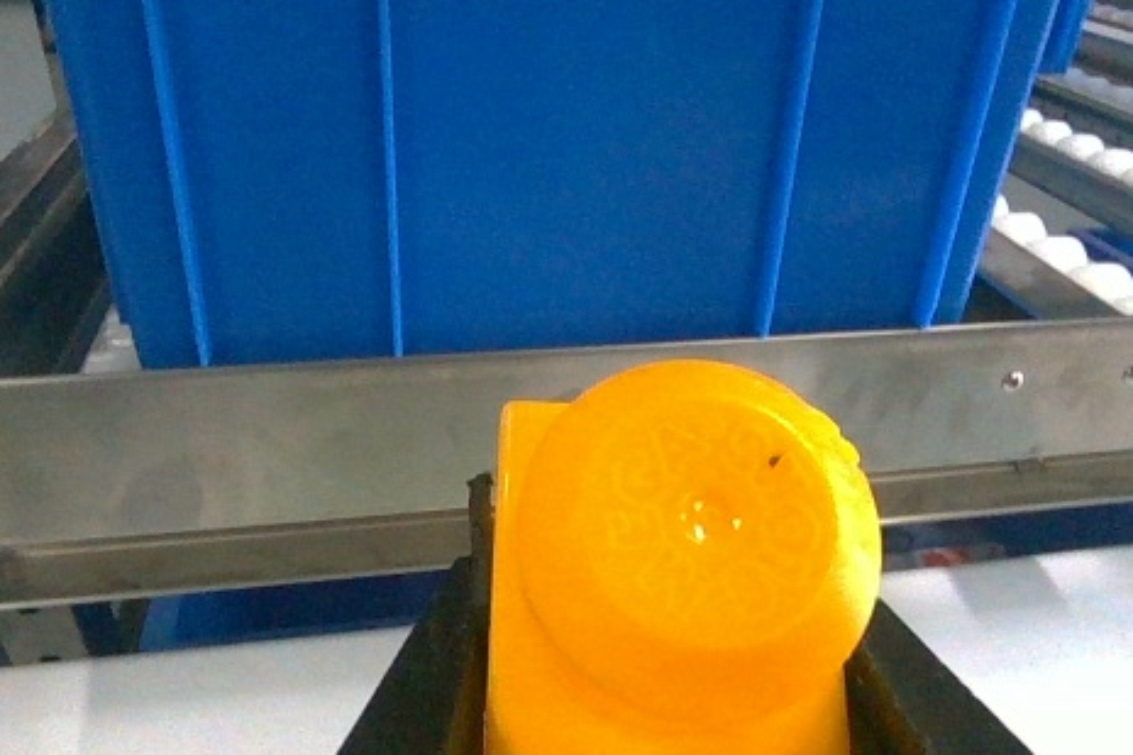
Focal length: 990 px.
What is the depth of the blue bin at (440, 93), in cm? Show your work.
True size ≈ 31.7 cm
Edges: (77, 109), (1036, 67)
Size in the image = √((1036 − 77)² + (109 − 67)²) = 960 px
Depth = focal length × true size ÷ size in the image = 990 × 31.7 ÷ 960 = 32.7 cm
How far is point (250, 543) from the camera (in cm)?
38.9
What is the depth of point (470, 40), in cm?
30.1
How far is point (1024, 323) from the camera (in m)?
0.388
